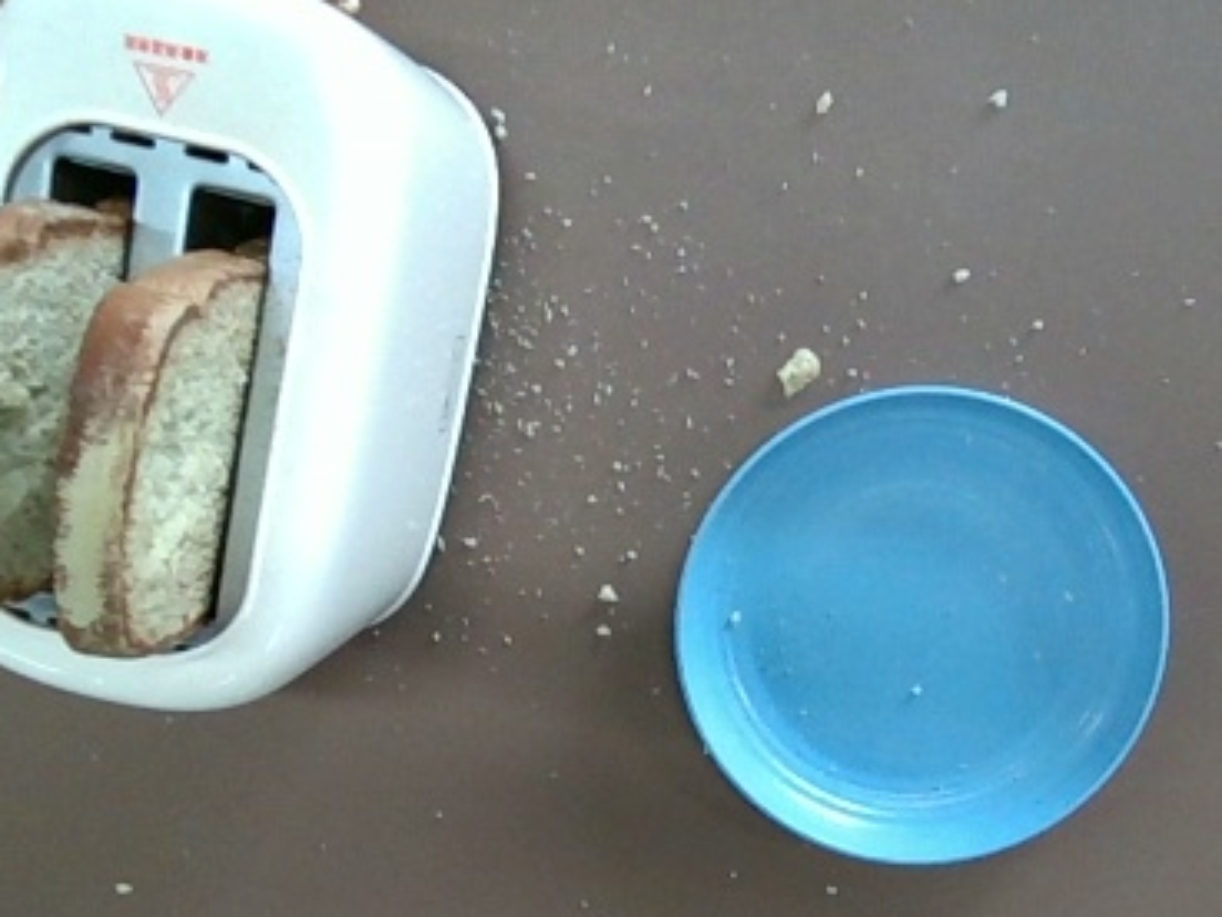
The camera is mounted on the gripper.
Where should a robot be, left or right of the blue plate at (924,583), to push it away from the side edge of the picture it's nearest? Answer: right
If the hand sits mid-frame, which side of it, right or left, has less room to spare because of the white two-slot toaster? Answer: left
Assuming x increases rightward, does the white two-slot toaster have a larger x-coordinate than the image's centre pixel? Answer: no
